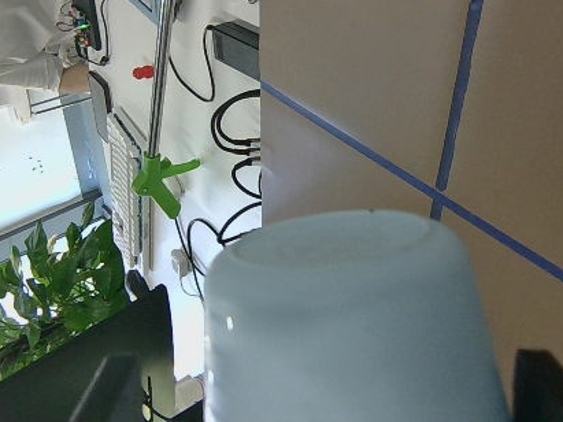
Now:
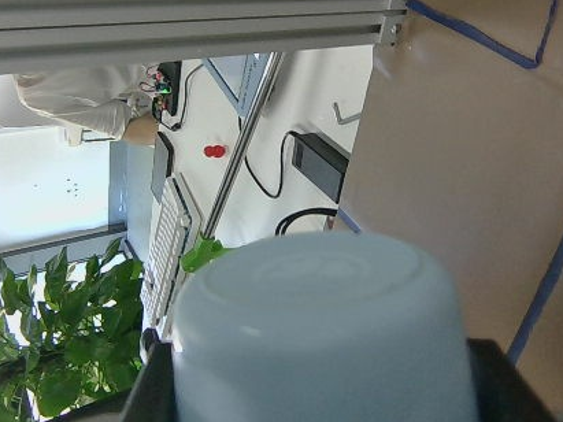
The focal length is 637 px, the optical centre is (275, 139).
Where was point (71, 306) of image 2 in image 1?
[60, 276]
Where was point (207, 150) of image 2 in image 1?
[136, 72]
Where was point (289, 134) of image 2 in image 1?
[207, 30]
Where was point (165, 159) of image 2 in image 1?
[102, 98]
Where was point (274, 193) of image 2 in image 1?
[209, 97]
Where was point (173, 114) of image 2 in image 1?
[98, 48]
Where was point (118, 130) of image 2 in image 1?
[53, 82]
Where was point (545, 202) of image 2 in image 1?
[443, 2]
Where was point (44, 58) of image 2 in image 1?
out of view
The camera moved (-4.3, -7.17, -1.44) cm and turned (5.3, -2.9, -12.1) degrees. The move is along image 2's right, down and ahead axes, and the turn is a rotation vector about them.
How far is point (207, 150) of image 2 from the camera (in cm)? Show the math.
Match in image 1: (136, 72)
Lens distortion: small
Without the rotation = (136, 72) rotated by (-5.3, 2.9, 12.1) degrees = (181, 107)
Disparity in y = 107 - 150 = -43 px
Pixels from centre = 107 - 139 = -32 px
Depth = (focal length * move down - pixels from centre * move ahead) / disparity = (637 * (-7.17) - (-32) * (-1.44)) / (-43) = (-4567.29 - 46.08) / (-43) = -4613.37 / (-43) = 107.3 cm
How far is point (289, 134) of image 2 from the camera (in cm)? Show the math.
Match in image 1: (207, 30)
Lens distortion: small
Without the rotation = (207, 30) rotated by (-5.3, 2.9, 12.1) degrees = (258, 81)
Disparity in y = 81 - 134 = -53 px
Pixels from centre = 81 - 139 = -58 px
Depth = (focal length * move down - pixels from centre * move ahead) / disparity = (637 * (-7.17) - (-58) * (-1.44)) / (-53) = (-4567.29 - 83.52) / (-53) = -4650.81 / (-53) = 87.8 cm
